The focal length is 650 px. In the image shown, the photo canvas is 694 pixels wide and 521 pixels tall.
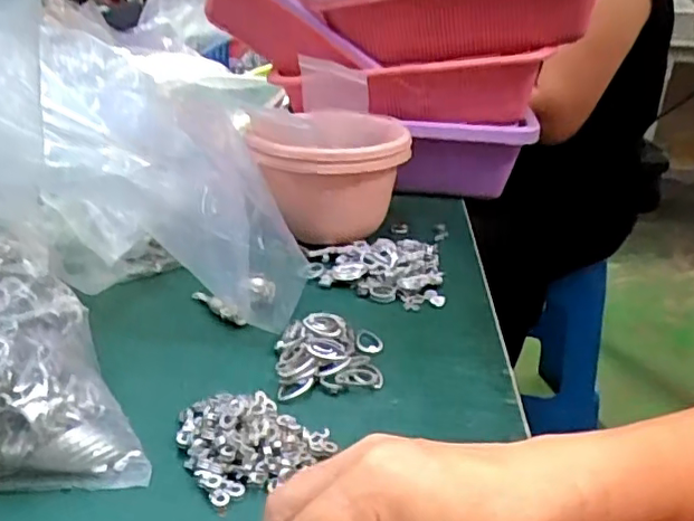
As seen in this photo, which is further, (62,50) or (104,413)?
(62,50)

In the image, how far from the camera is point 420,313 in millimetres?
503

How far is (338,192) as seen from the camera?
57.8cm

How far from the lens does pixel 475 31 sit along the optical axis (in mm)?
691

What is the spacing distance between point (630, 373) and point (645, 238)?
74.7 centimetres

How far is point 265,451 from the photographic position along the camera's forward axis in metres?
0.338

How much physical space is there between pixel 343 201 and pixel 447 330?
0.167m

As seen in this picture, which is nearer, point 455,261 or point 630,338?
point 455,261

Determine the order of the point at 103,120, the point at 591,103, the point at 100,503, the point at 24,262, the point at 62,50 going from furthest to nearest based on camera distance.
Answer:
the point at 591,103 → the point at 62,50 → the point at 103,120 → the point at 24,262 → the point at 100,503

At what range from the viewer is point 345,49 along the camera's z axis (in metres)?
0.658

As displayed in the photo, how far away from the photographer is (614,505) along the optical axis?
24.4 cm

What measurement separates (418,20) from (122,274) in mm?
381

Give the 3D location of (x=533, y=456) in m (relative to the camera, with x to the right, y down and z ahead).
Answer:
(0.074, 0.078, 0.258)

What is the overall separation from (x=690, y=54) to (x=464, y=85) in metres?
1.432

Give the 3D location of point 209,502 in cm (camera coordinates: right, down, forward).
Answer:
(-6.7, 11.8, 31.7)

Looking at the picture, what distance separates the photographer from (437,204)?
737 mm

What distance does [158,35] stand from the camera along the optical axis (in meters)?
1.127

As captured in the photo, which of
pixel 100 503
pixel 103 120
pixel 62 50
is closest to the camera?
pixel 100 503

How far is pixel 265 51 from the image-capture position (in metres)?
0.714

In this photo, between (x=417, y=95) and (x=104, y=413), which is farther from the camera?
(x=417, y=95)

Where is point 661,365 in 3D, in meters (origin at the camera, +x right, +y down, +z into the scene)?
(0.832, 0.277, 1.727)

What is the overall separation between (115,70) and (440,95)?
341 mm

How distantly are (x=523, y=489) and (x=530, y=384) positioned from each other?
1435 millimetres
